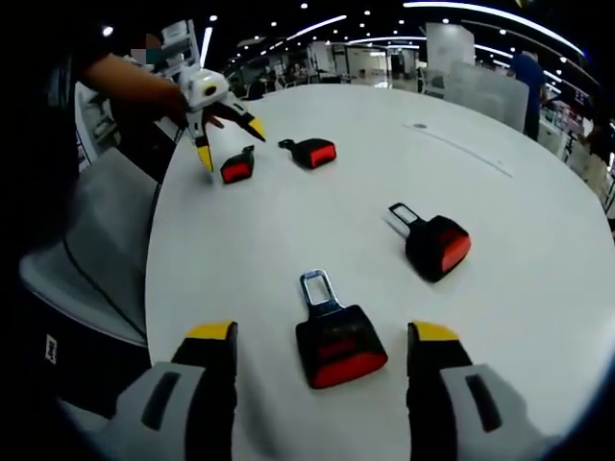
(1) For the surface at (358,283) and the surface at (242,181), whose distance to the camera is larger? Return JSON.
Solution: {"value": "surface at (242,181)"}
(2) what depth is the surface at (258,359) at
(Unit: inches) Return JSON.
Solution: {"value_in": 4.9}
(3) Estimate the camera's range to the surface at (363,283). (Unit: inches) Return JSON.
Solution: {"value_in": 6.2}
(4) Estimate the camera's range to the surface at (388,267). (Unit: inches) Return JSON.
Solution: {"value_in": 6.4}
